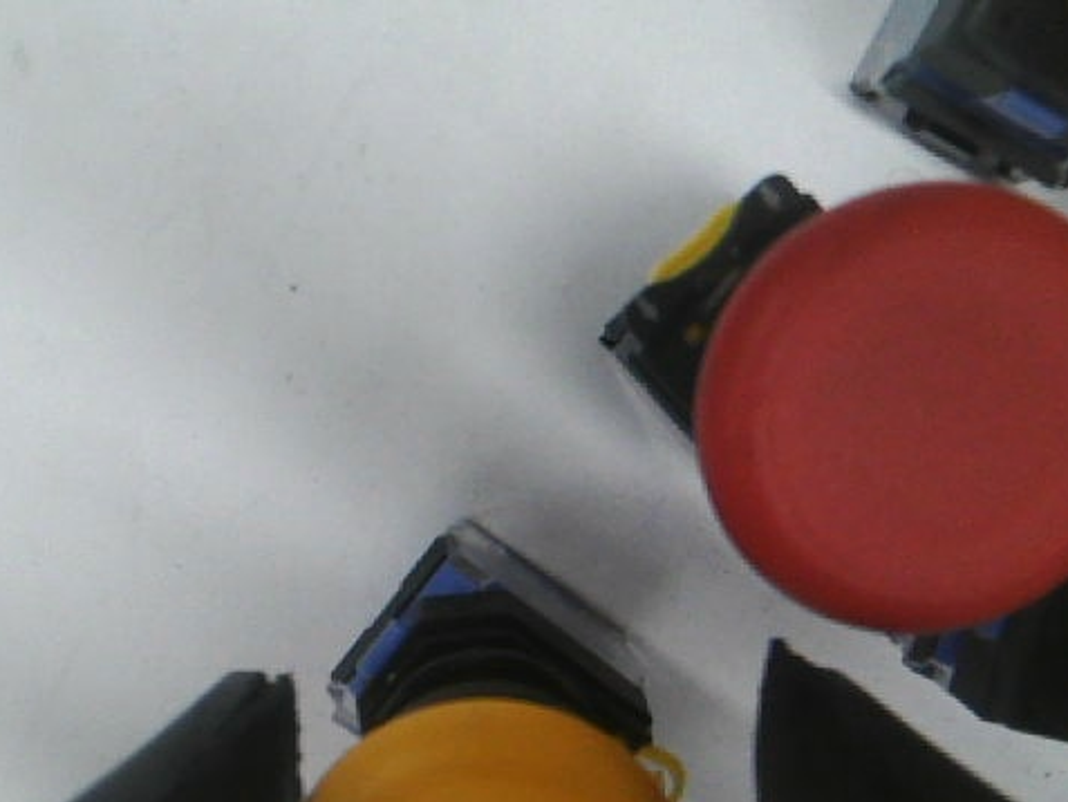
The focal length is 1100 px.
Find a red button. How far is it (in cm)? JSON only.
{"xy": [925, 393], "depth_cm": 9.2}
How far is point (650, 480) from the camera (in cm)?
17.0
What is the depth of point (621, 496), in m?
0.17
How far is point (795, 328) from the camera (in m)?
0.09
